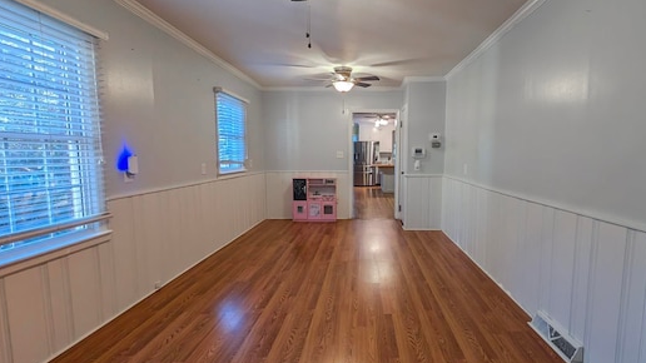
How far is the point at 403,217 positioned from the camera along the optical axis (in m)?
5.32

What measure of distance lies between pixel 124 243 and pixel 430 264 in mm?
3093

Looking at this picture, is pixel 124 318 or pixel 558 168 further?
pixel 124 318

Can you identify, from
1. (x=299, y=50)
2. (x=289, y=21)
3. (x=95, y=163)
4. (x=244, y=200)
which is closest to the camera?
(x=95, y=163)

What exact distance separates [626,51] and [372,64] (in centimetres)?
307

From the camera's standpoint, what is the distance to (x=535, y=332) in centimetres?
219

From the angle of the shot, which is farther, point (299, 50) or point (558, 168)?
point (299, 50)

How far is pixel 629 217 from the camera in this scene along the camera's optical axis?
5.03ft

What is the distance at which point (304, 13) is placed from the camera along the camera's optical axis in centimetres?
279

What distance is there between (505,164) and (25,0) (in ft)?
12.2

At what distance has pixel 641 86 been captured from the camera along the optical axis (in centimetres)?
147

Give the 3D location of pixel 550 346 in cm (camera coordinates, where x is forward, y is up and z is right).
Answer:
(202, -113, 156)

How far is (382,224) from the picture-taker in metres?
5.64

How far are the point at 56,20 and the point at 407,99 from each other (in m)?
4.39

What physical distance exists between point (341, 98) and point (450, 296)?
4.24 meters

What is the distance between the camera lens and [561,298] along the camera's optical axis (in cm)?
204

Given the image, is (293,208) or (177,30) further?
(293,208)

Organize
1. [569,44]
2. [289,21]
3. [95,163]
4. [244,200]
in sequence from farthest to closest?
[244,200] > [289,21] > [95,163] > [569,44]

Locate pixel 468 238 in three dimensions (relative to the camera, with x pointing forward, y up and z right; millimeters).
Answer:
(3851, -728, 1879)

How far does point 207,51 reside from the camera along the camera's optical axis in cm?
396

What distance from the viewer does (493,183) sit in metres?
3.14

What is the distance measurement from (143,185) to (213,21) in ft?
5.54

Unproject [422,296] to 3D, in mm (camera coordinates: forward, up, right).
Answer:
(2820, -1064, 935)
